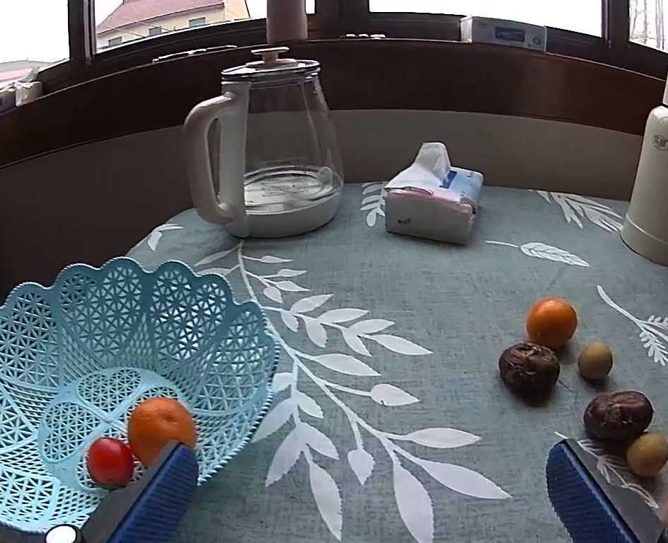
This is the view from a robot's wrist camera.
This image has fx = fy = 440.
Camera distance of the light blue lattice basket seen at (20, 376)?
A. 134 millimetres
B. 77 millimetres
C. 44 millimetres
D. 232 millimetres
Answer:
D.
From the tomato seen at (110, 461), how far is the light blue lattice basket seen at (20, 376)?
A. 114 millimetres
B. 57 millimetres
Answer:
A.
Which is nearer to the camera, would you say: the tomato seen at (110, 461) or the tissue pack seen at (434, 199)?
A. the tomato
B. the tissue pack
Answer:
A.
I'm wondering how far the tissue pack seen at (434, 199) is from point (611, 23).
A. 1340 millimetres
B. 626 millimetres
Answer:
B.
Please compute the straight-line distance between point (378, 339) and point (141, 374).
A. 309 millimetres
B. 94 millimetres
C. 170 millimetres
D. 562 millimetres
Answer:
C.
